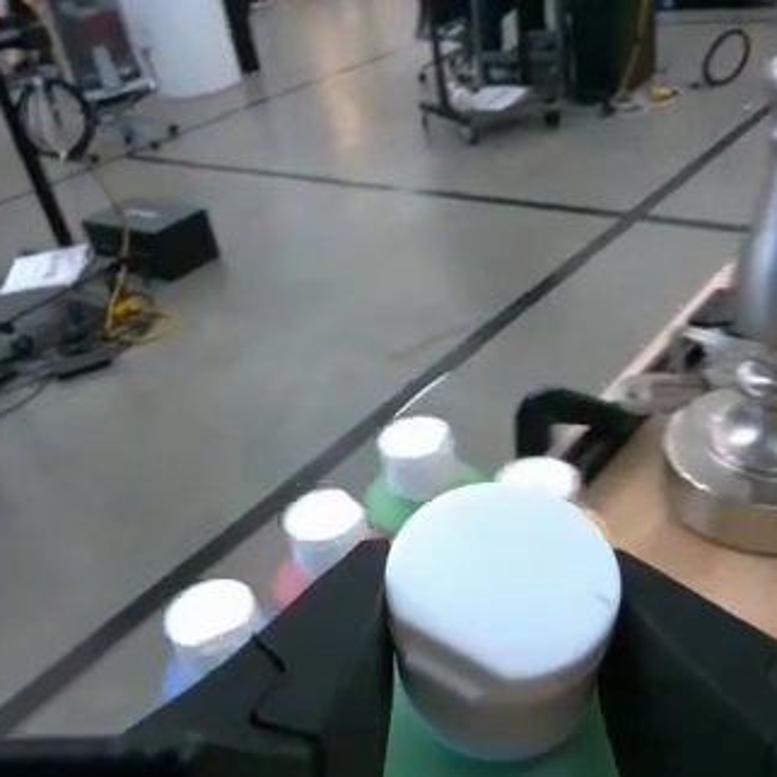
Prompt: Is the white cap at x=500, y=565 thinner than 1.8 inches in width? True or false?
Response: true

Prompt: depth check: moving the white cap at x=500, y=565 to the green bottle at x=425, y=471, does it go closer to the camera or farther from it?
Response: farther

